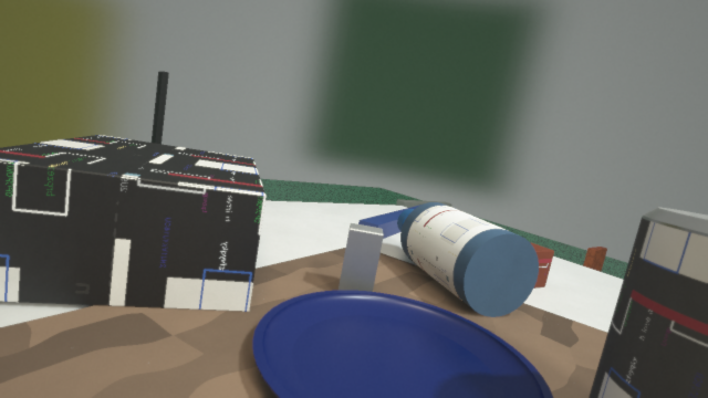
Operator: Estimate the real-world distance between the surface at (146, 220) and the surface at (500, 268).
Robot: 241mm
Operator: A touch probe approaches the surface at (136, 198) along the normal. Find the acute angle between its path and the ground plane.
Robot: 0 degrees
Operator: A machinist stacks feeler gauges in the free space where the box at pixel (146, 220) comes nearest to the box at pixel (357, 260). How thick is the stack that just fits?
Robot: 64mm
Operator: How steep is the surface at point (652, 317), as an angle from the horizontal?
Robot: 90 degrees
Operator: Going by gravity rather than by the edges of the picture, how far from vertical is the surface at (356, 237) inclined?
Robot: 1 degree
